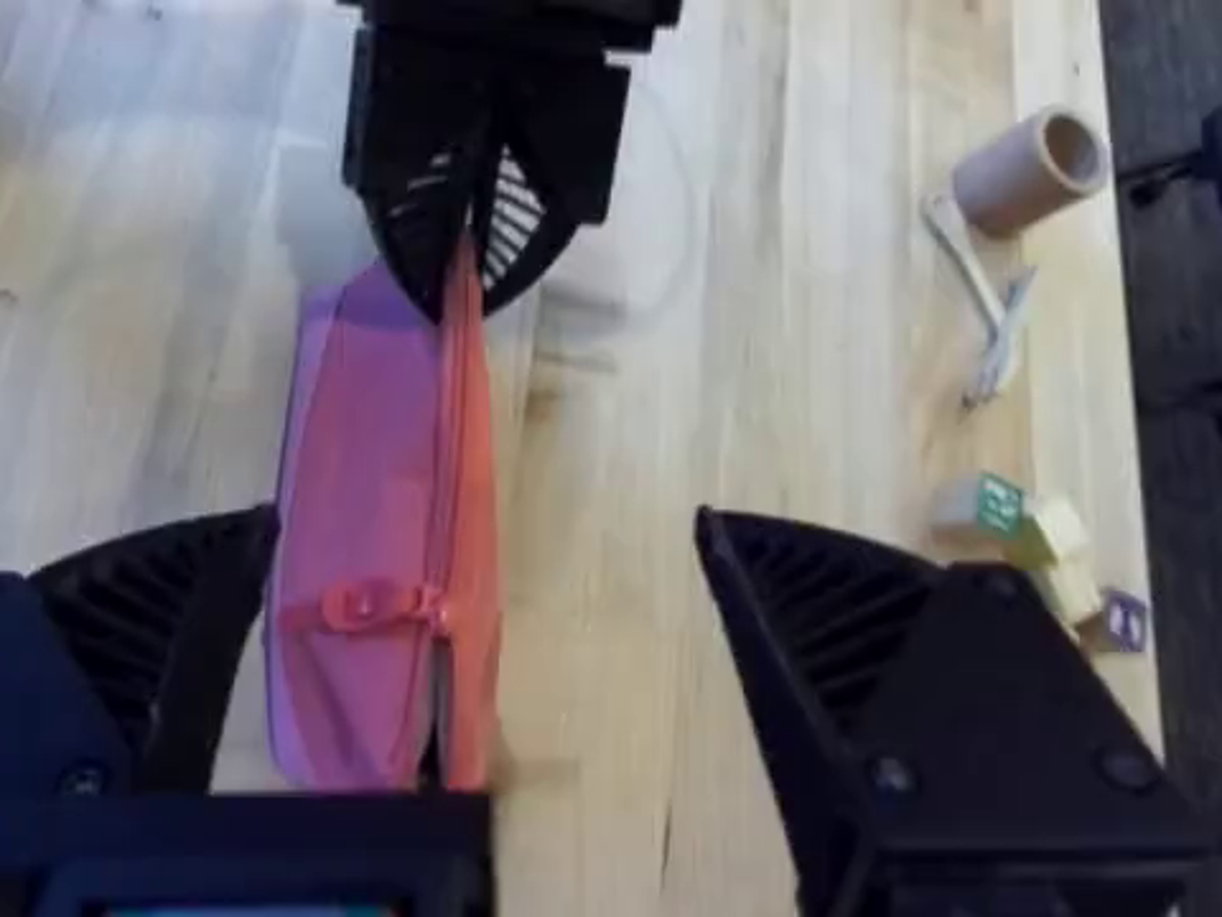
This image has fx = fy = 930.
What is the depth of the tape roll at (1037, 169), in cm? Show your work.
Actual size ≈ 5.3 cm
Edges: (1011, 132), (1051, 211)
Apparent size = √((1051 - 1011)² + (211 - 132)²) = 89 px
Depth = focal length · actual size / apparent size = 930 · 5.3 / 89 = 55.4 cm
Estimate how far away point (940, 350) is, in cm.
54.3
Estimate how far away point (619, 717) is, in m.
0.414
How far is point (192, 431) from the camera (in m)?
0.380
